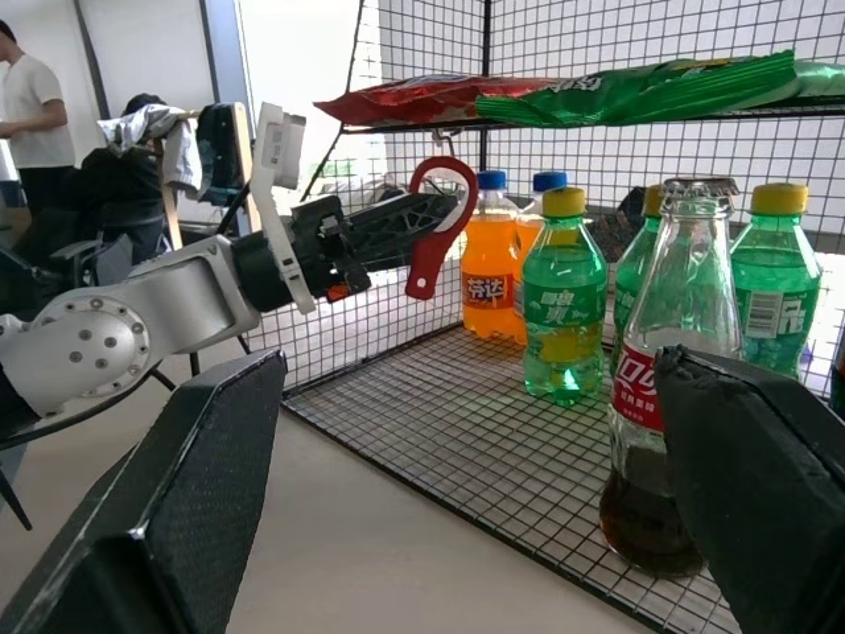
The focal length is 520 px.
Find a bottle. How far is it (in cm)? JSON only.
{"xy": [564, 271], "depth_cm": 36.1}
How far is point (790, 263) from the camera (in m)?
0.316
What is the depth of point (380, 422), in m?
0.390
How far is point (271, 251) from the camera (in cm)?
30.0
